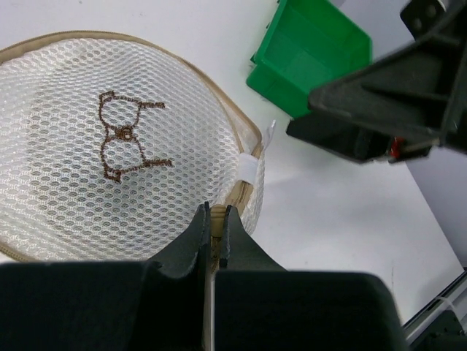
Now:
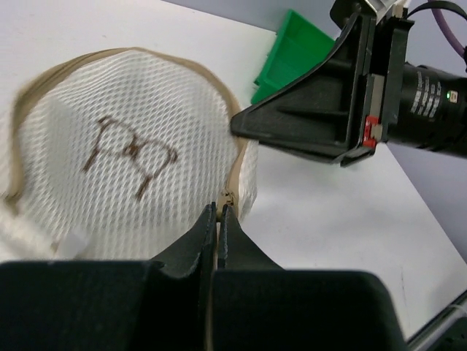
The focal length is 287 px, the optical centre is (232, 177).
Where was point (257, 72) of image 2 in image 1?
[256, 46]
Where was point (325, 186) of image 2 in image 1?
[321, 176]
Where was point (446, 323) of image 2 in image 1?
[432, 318]
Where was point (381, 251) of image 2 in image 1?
[375, 245]
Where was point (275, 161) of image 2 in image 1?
[270, 150]
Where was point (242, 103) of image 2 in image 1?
[237, 83]
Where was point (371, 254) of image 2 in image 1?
[364, 249]
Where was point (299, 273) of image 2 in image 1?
on the gripper
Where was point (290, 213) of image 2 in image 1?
[283, 208]
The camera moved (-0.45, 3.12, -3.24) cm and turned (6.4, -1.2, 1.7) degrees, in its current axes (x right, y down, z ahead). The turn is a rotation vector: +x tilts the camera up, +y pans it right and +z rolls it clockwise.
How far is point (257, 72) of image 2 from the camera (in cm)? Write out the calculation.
Same point in image 1: (256, 46)
Lens distortion: small
With the camera's turn undone = (256, 46) rotated by (-6.4, 1.2, -1.7) degrees = (258, 82)
Disparity in y = 82 - 72 = 10 px
Pixels from centre = 82 - 177 = -95 px
Depth = (focal length * move down - pixels from centre * move ahead) / disparity = (287 * 3.12 - (-95) * (-3.24)) / 10 = (895.44 - 307.8) / 10 = 587.64 / 10 = 58.8 cm
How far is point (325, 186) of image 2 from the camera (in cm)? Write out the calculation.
Same point in image 1: (321, 176)
Lens distortion: small
With the camera's turn undone = (321, 176) rotated by (-6.4, 1.2, -1.7) degrees = (329, 206)
Disparity in y = 206 - 186 = 20 px
Pixels from centre = 206 - 177 = 29 px
Depth = (focal length * move down - pixels from centre * move ahead) / disparity = (287 * 3.12 - 29 * (-3.24)) / 20 = (895.44 - (-93.96)) / 20 = 989.4 / 20 = 49.5 cm
